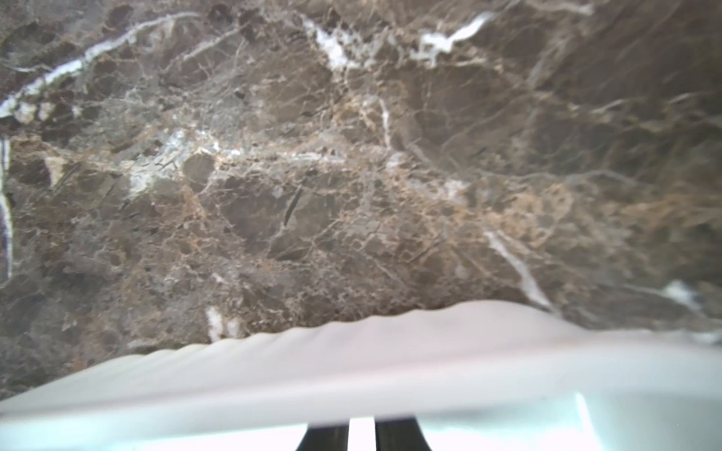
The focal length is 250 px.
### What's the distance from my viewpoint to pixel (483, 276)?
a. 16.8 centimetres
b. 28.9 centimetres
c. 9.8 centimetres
c

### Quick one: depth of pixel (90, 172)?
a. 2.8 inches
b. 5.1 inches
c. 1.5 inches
b

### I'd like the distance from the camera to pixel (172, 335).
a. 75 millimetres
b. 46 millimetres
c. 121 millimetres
c

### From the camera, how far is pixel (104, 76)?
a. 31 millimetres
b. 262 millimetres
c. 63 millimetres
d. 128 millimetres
d

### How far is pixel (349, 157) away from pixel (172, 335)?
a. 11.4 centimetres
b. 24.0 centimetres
a

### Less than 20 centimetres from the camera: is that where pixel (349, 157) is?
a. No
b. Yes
b

